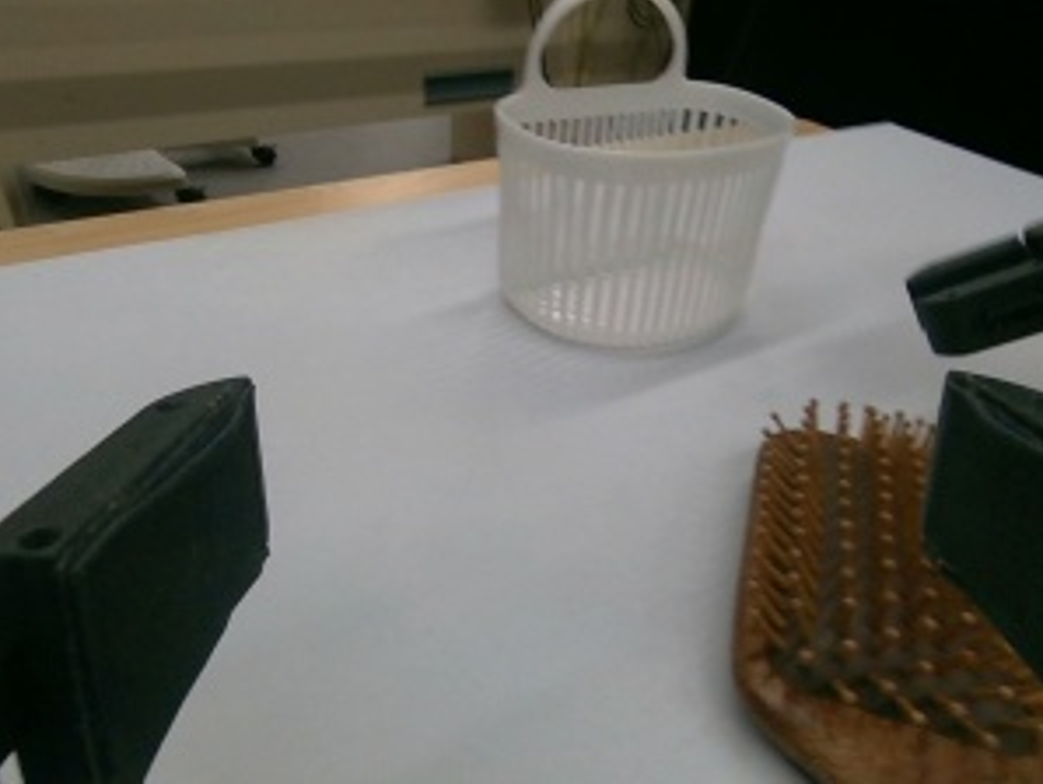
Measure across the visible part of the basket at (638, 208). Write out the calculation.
Actual size ~ 12.0 cm
Edge pixels: (499, 131), (768, 208)
Size in pixels = sqrt((768 - 499)**2 + (208 - 131)**2) = 280 px
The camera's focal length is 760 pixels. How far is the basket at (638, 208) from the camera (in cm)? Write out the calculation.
Depth = focal length * actual size / size in pixels = 760 * 12.0 / 280 = 32.6 cm
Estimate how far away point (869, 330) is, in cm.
37.0
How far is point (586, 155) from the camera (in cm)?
28.5
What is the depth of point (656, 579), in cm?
23.4
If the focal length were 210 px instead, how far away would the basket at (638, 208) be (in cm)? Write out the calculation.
Depth = focal length * actual size / size in pixels = 210 * 12.0 / 280 = 9.0 cm
